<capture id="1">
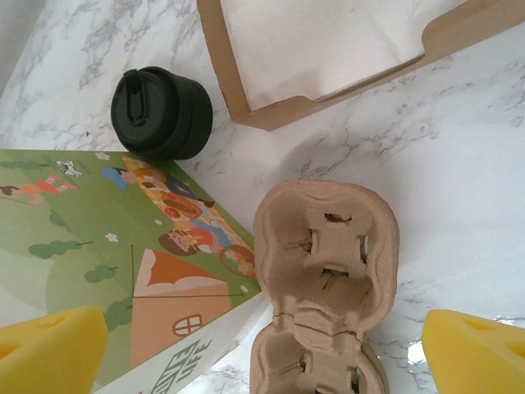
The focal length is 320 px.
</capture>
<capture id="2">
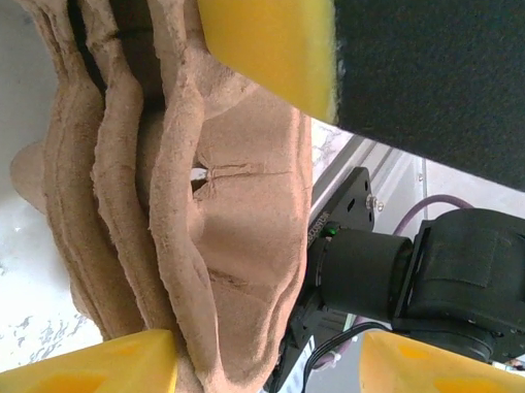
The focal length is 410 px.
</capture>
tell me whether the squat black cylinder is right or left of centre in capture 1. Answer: left
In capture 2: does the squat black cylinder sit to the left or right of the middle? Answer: right
